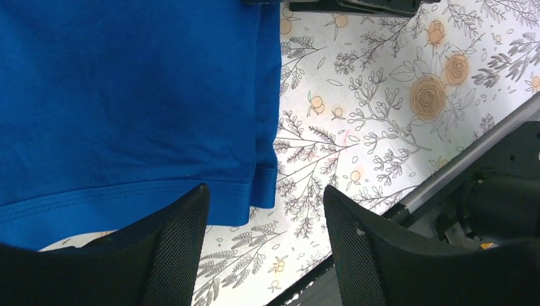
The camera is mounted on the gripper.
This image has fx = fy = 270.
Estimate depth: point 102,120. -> 16.1 centimetres
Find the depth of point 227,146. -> 17.8 centimetres
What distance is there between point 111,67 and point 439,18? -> 26.1 centimetres
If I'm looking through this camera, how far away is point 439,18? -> 23.5 centimetres
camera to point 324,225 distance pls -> 22.4 centimetres
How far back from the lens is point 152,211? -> 17.0 centimetres
